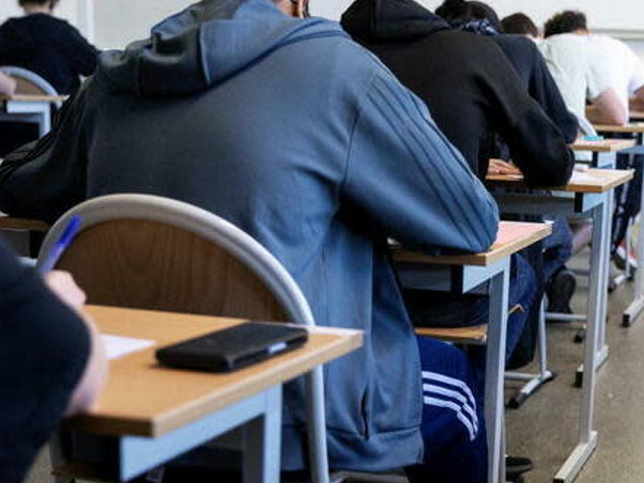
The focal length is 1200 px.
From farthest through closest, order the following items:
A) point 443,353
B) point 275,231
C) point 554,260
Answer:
point 554,260 > point 443,353 > point 275,231

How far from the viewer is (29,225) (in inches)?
77.8

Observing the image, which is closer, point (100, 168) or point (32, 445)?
point (32, 445)

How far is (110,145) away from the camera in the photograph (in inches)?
61.9

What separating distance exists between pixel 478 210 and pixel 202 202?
40 cm

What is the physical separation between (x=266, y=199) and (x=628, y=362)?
2.54 metres

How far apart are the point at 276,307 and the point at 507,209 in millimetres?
1508

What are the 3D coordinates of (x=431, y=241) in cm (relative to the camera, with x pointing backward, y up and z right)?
(-160, 0, 15)

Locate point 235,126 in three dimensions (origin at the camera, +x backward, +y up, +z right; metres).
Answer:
(-1.47, 0.14, -0.10)

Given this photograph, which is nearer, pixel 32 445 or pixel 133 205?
pixel 32 445

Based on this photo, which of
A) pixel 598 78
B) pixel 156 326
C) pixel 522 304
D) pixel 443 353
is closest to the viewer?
pixel 156 326

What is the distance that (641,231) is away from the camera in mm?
4890

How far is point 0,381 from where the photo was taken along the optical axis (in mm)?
811

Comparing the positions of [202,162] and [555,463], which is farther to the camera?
[555,463]

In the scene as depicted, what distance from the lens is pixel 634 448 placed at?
2862 millimetres

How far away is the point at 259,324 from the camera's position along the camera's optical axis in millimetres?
1091

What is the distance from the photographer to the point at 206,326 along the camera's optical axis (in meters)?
1.14

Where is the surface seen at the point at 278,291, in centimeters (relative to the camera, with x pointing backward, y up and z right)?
(-127, -5, -4)

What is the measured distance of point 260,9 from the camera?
1.59 meters

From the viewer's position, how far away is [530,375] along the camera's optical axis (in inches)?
136

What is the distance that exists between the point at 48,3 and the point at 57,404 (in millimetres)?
5901

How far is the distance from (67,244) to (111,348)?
0.35m

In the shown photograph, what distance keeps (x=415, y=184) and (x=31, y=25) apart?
5.20 meters
